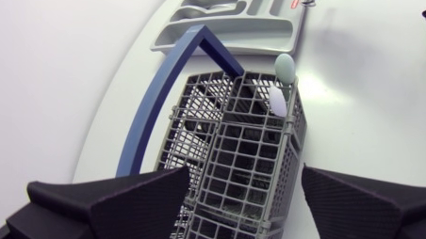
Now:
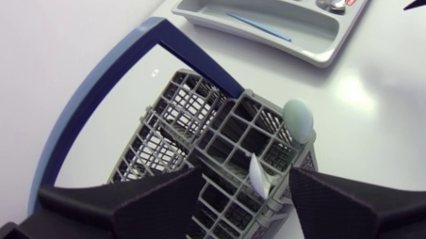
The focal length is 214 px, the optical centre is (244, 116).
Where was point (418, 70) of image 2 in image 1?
[359, 36]
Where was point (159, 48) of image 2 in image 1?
[146, 83]
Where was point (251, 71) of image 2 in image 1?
hidden
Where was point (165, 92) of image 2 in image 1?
[184, 92]
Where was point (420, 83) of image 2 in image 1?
[363, 44]
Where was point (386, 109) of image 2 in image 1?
[344, 69]
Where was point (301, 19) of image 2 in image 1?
[261, 28]
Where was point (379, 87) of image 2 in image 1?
[333, 57]
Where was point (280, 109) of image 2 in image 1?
[277, 73]
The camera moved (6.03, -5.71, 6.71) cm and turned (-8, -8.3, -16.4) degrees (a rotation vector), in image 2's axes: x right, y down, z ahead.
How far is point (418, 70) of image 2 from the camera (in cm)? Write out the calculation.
In image 1: (359, 36)
Lens distortion: too large to triangulate
Depth ≈ 21.9 cm
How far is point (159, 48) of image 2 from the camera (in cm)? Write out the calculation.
In image 1: (146, 83)
Lens distortion: too large to triangulate
Depth ≈ 45.8 cm
